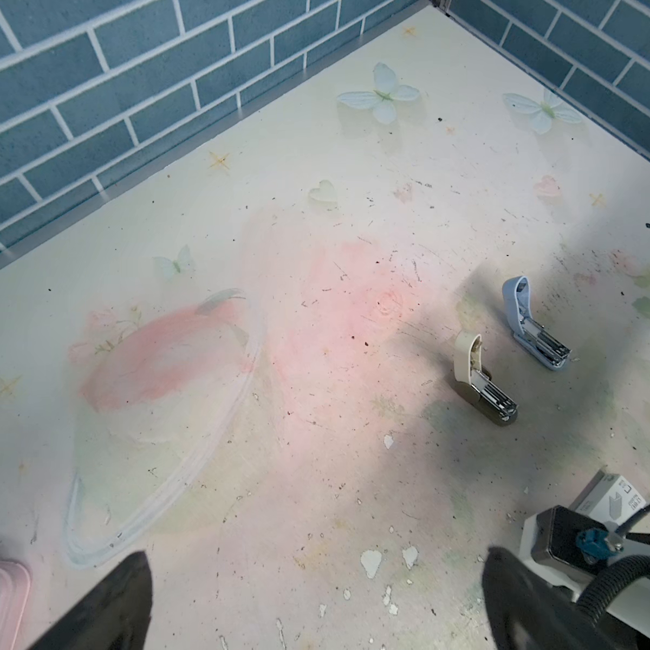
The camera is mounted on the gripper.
To line the cream stapler near (481, 376) up with the gripper, the robot's other arm would have to move it in this image to the left.
Relative to the blue stapler near (532, 326), the gripper is on the left.
